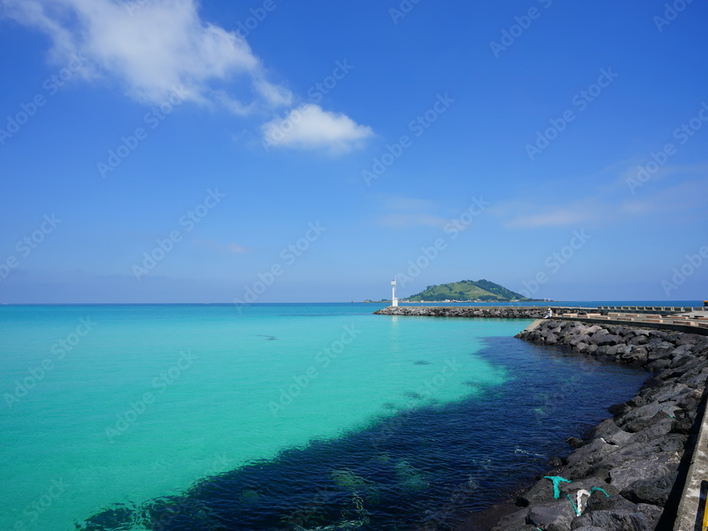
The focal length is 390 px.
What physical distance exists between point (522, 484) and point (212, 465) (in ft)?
26.0

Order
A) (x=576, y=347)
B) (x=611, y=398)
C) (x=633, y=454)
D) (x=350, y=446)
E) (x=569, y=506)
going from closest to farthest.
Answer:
(x=569, y=506) → (x=633, y=454) → (x=350, y=446) → (x=611, y=398) → (x=576, y=347)

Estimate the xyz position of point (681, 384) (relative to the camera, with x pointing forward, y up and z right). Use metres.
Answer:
(12.70, -3.94, 10.75)

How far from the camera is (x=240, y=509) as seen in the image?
26.4 feet

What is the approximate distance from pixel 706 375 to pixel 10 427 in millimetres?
24020

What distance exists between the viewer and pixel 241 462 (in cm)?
1059

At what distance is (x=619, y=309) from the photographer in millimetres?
55460

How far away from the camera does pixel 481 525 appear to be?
7.39 metres

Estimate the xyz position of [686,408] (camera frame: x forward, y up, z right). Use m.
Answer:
(10.02, -3.73, 8.60)

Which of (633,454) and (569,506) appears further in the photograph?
(633,454)

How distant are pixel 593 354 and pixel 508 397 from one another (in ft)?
51.1

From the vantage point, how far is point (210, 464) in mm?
10536

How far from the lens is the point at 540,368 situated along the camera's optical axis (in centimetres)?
2322

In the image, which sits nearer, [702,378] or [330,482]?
[330,482]

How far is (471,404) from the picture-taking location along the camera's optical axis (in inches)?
618

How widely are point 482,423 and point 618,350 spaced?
18563 millimetres

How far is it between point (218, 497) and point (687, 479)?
8.62 meters

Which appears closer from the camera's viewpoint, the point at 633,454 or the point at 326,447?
the point at 633,454

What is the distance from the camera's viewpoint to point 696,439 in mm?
7036

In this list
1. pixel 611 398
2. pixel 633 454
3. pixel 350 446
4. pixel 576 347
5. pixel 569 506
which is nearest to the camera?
pixel 569 506

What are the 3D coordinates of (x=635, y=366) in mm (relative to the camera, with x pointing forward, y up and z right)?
(23424, -6156, 17085)

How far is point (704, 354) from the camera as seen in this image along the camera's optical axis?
1766cm

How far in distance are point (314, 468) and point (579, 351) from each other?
27.1 meters
